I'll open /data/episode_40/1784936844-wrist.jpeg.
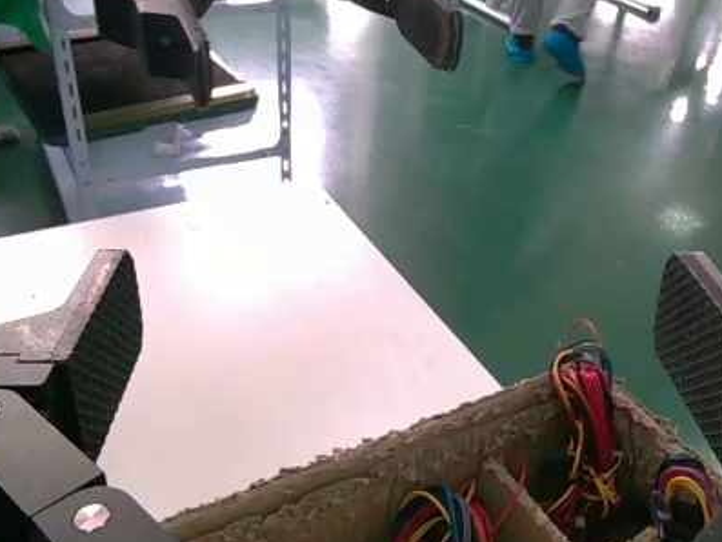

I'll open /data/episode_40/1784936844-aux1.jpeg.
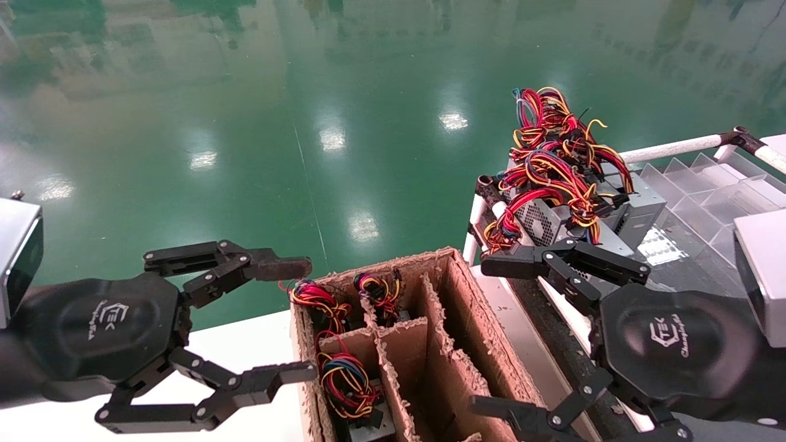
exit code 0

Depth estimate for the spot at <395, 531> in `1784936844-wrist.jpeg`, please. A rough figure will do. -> 0.45m.
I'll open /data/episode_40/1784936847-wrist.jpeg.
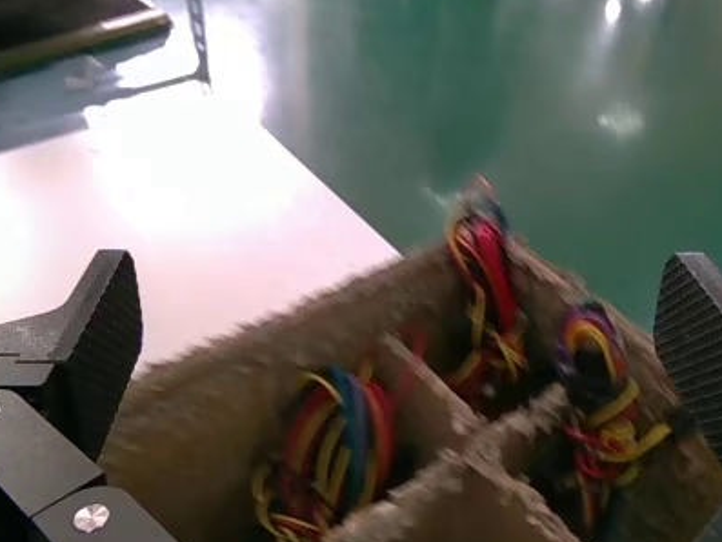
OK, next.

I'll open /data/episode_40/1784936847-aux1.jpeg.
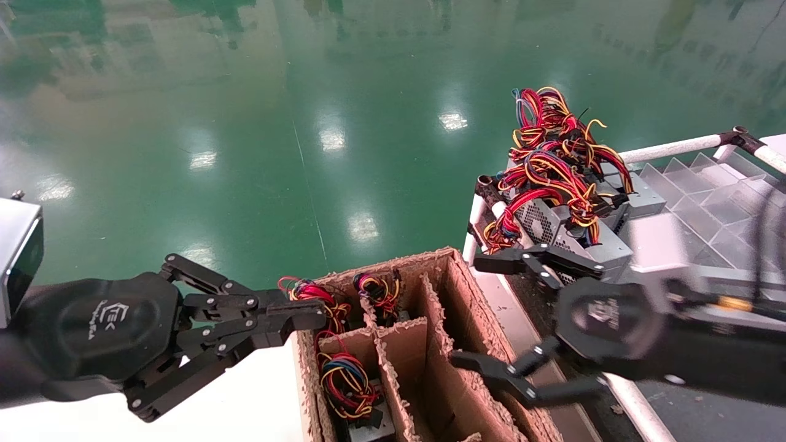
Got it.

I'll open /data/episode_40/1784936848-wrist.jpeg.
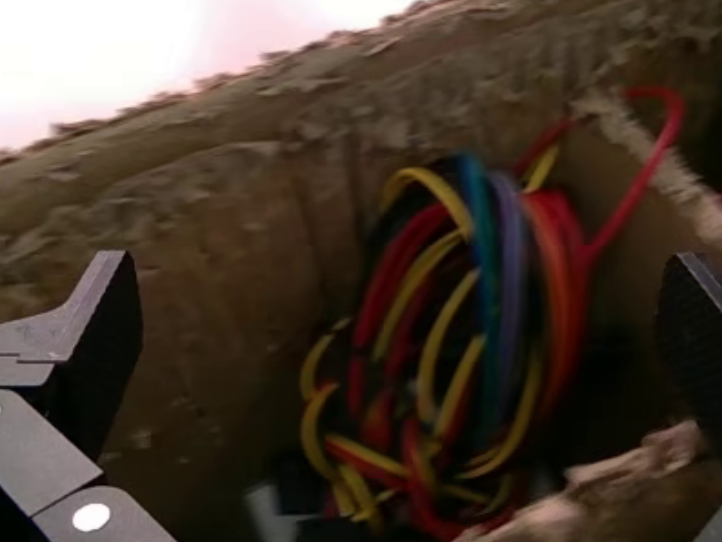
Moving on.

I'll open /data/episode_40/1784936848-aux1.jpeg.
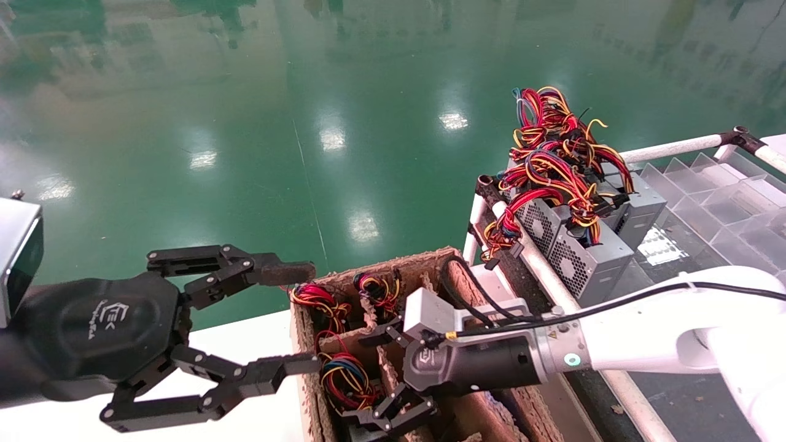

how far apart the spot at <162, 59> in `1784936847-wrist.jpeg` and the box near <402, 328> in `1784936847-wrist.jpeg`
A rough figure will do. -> Straight line: 1.56m.
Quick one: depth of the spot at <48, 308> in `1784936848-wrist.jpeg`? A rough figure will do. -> The spot at <48, 308> in `1784936848-wrist.jpeg` sits about 0.18m away.
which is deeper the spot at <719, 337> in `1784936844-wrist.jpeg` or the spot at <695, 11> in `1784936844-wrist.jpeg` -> The spot at <695, 11> in `1784936844-wrist.jpeg` lies farther out.
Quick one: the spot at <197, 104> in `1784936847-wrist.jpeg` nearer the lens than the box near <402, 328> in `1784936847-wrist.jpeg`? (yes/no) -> No
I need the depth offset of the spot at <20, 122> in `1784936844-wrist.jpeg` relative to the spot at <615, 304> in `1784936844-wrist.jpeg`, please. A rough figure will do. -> by 0.51m
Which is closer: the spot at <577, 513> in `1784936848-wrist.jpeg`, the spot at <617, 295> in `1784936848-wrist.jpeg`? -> Closer: the spot at <577, 513> in `1784936848-wrist.jpeg`
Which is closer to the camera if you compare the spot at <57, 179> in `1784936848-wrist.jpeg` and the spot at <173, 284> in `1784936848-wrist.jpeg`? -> The spot at <57, 179> in `1784936848-wrist.jpeg`, I think.
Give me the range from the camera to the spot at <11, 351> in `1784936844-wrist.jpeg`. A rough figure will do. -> Somewhere near 0.11m.
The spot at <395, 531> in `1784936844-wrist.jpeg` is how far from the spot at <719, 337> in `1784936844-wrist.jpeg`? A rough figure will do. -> Straight line: 0.35m.
